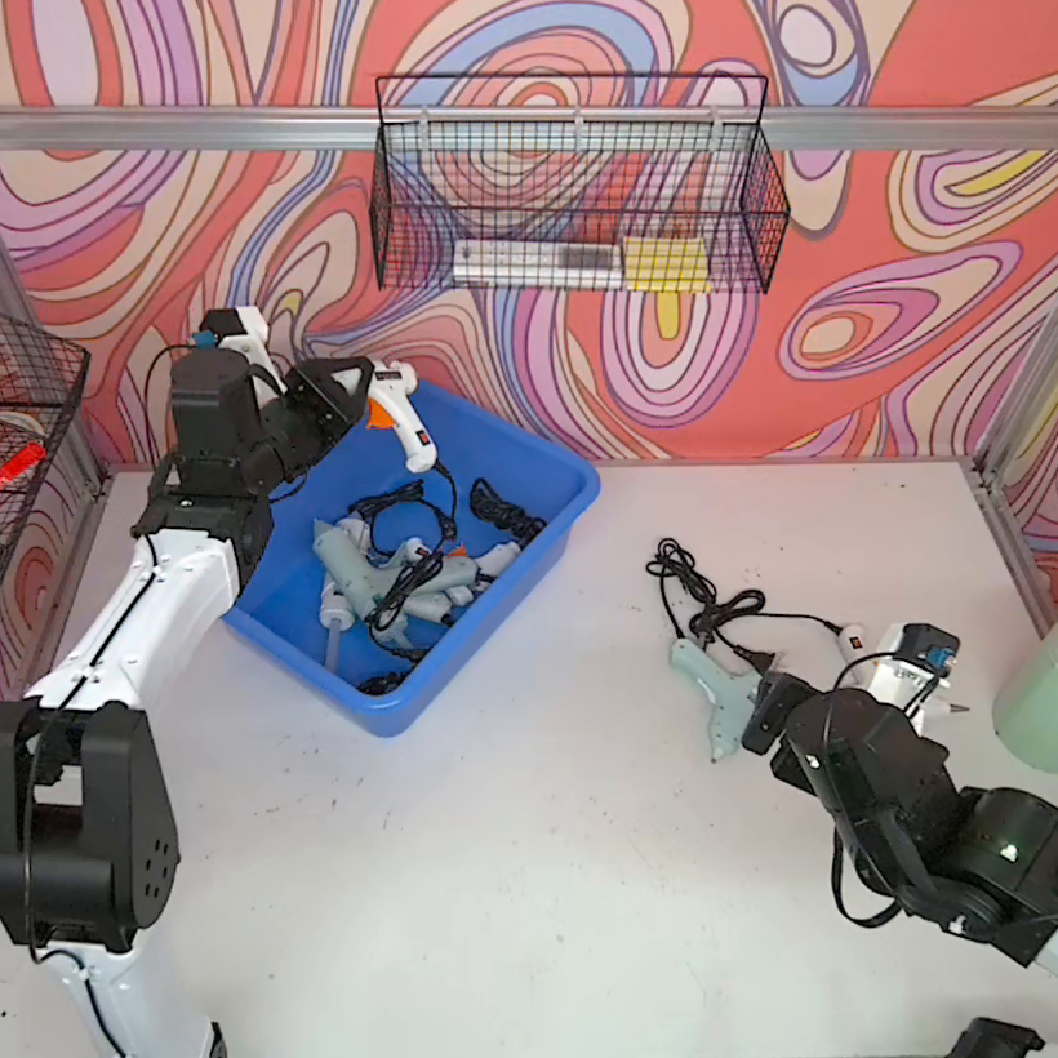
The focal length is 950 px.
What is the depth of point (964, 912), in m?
0.509
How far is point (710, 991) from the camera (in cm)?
82.6
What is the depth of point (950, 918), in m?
0.521
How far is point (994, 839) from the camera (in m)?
0.528
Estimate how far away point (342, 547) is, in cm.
104.2
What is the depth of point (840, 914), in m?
0.626
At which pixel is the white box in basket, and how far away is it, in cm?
(559, 263), 84.8 cm
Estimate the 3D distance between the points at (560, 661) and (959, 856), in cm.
54.7
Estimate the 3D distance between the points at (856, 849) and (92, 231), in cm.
94.2
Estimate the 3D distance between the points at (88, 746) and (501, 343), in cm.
77.1
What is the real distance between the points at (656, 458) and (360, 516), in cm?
40.7
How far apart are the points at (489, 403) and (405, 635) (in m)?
0.347
